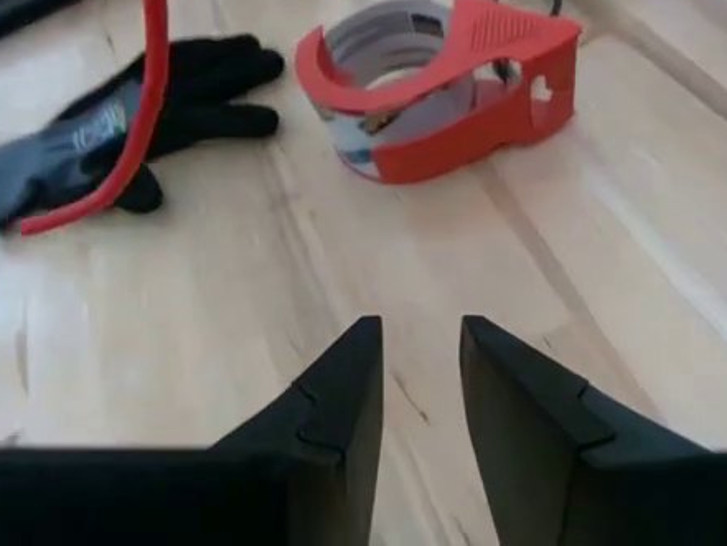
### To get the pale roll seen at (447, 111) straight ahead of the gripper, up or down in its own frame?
up

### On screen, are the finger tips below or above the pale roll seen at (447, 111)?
below

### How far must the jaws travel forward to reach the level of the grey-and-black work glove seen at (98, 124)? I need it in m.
about 0.267m

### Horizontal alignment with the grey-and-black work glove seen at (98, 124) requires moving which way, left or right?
left

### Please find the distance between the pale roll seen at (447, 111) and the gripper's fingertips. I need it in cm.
about 16.1cm

